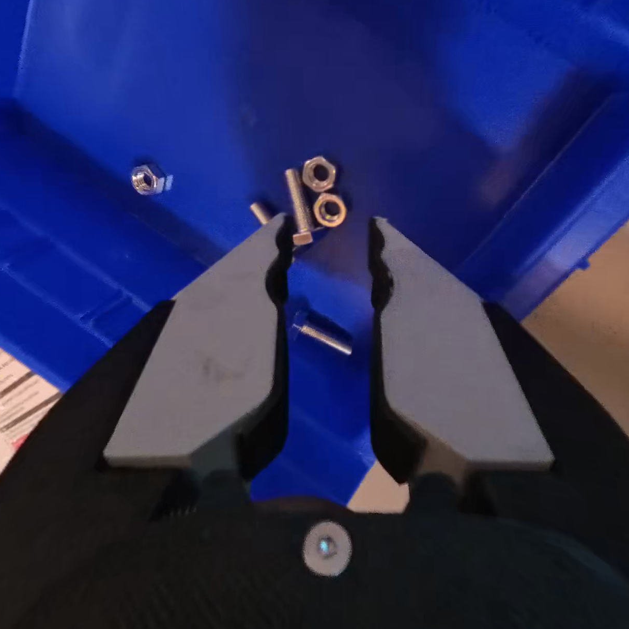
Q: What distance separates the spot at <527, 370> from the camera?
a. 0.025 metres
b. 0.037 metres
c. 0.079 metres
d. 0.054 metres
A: c. 0.079 metres
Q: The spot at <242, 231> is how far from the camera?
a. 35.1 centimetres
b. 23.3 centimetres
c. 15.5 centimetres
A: b. 23.3 centimetres
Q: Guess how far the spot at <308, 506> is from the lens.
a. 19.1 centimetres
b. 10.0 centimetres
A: a. 19.1 centimetres
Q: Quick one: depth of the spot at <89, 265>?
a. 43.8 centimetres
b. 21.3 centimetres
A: b. 21.3 centimetres
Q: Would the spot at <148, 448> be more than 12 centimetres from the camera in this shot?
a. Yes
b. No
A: b. No
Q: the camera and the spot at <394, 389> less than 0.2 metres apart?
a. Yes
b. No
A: a. Yes
